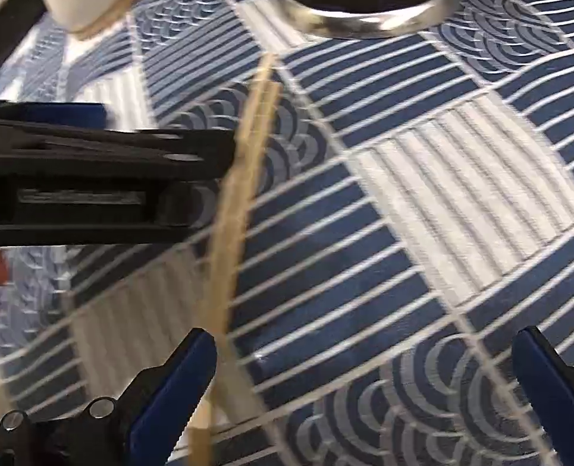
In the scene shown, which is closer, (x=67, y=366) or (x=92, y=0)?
(x=67, y=366)

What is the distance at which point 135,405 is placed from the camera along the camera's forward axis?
74mm

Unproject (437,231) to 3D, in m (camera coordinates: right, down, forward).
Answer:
(0.053, 0.000, 0.122)

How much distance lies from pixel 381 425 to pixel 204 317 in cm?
7.3

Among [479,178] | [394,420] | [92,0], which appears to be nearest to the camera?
[394,420]

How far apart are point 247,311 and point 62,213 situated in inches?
2.95

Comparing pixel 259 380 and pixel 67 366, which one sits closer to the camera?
pixel 259 380

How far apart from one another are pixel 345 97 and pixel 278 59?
4.8 cm

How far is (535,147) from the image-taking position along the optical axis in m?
0.122

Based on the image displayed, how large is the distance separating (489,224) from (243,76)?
0.137 metres

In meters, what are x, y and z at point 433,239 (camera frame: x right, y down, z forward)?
(0.051, 0.002, 0.122)

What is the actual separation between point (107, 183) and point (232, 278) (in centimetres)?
6.5

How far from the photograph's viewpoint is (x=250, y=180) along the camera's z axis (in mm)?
150

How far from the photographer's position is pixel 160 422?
0.077 metres

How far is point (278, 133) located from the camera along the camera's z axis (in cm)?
15.7

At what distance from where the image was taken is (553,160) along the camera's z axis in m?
0.118

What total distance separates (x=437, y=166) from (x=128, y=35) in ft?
0.806

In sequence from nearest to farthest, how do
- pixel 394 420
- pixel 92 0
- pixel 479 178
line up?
pixel 394 420 < pixel 479 178 < pixel 92 0

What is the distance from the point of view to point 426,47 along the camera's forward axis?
156mm

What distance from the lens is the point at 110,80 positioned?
0.215m

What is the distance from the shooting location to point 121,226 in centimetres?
8.0

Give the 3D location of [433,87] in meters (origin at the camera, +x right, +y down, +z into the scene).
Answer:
(0.063, -0.066, 0.146)
